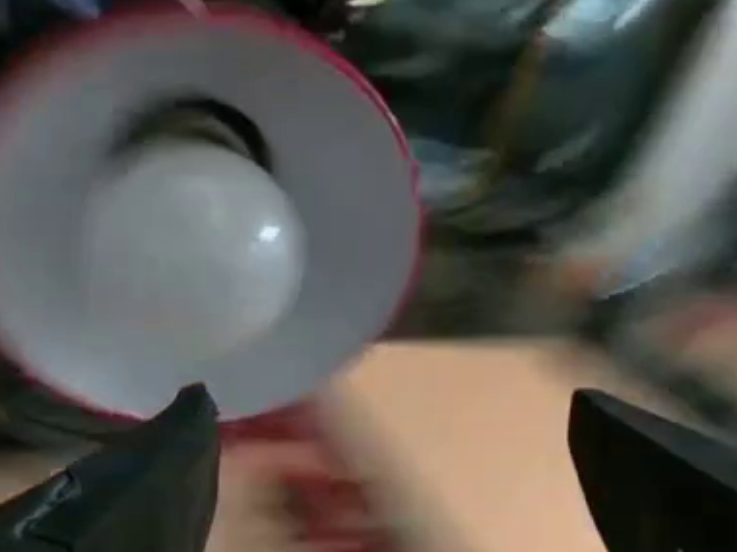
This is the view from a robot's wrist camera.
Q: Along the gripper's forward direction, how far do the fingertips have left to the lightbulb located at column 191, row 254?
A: 9.7 cm
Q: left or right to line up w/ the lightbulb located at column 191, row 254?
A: left
